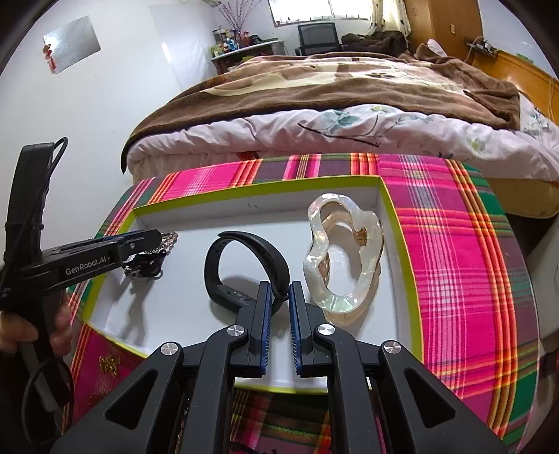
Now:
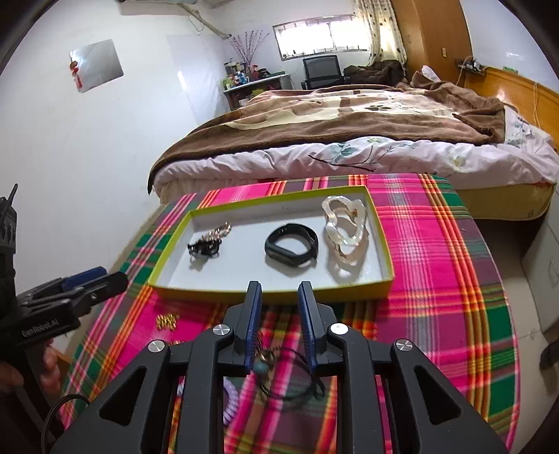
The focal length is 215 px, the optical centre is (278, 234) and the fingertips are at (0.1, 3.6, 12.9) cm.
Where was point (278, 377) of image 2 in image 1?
out of view
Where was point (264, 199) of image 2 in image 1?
[226, 192]
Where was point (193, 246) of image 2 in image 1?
[128, 265]
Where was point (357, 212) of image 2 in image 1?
[366, 231]
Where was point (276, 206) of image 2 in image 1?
[240, 203]
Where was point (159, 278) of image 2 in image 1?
[92, 315]
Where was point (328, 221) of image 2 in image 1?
[317, 242]
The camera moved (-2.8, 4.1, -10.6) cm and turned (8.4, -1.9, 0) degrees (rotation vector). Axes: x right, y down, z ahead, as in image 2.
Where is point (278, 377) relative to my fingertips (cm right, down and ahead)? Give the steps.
In image 1: out of view, so can't triangulate
Estimated depth: about 15.7 cm
Right of the camera: about 0.1 cm
Down from the camera: about 12.5 cm
From the fingertips = (right, down, depth) - fingertips = (0.1, 12.5, 15.7) - (0.1, 3.6, 12.9) = (0.0, 8.9, 2.8) cm
Between the fingers? no
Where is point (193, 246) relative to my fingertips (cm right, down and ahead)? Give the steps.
In image 1: (128, 265)
Lens distortion: too large to triangulate
Estimated depth: about 27.9 cm
Right of the camera: about -11.7 cm
Down from the camera: about 1.7 cm
From the fingertips = (right, down, depth) - fingertips = (-11.7, 1.7, 27.9) - (0.1, 3.6, 12.9) = (-11.8, -1.9, 15.0) cm
Between the fingers? no
